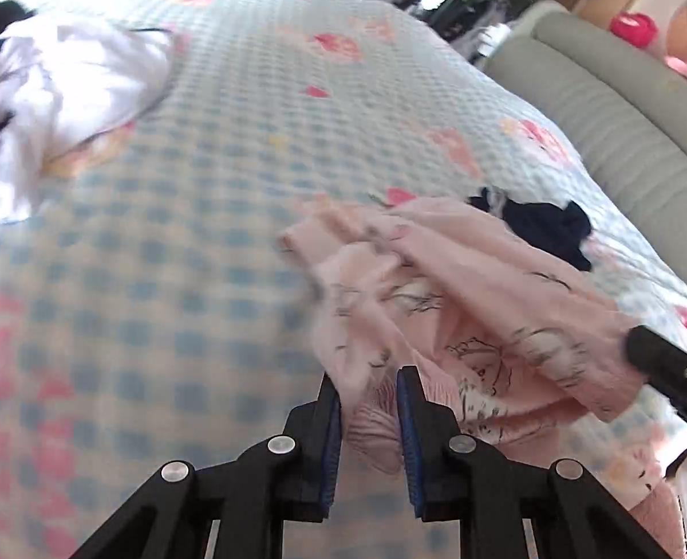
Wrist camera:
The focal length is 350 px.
Between the point at (430, 530) and the grey padded headboard seen at (634, 135), which is at greater depth? It's the grey padded headboard seen at (634, 135).
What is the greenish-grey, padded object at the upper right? A padded headboard or backrest
Say how far the pink garment seen at (462, 278) is from the grey padded headboard seen at (634, 135). Answer in millimeters. approx 949 mm
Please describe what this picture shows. A black two-jawed gripper is positioned over a bed with a checked, printed cover, on which a pink patterned garment, a white cloth item and a small dark cloth item are lying.
What depth would a depth sensor at the camera report for the blue-check bedspread seen at (176, 192)? Answer in millimeters. Its depth is about 217 mm.
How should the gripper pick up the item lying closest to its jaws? It should close gently on a fold of the fabric and lift slowly so that the material does not snag.
